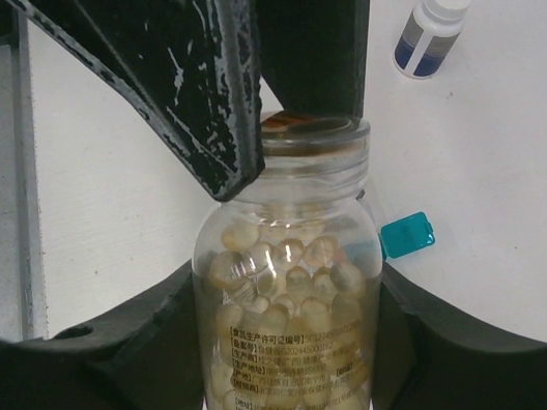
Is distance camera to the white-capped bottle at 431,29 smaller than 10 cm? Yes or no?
no
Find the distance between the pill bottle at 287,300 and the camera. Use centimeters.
9.0 cm
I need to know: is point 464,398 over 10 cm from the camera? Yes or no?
no
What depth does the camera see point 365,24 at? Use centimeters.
10.0 cm
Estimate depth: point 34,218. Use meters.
0.348 m
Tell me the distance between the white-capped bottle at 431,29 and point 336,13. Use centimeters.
32.4 cm
